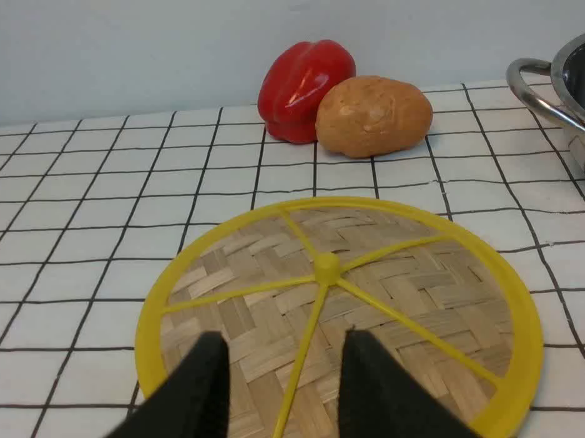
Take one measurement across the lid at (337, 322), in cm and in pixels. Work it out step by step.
Actual size ≈ 21.5 cm
Endpoints: (138, 322), (540, 322)
Apparent size = 540 - 138 = 402 px
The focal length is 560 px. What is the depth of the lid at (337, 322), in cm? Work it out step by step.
Distance = focal length * actual size / apparent size = 560 * 21.5 / 402 = 30.0 cm
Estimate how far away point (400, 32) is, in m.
0.523
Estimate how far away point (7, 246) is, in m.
0.412
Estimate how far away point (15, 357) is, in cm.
32.7
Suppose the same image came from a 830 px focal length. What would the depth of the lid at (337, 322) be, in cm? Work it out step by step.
Distance = focal length * actual size / apparent size = 830 * 21.5 / 402 = 44.4 cm
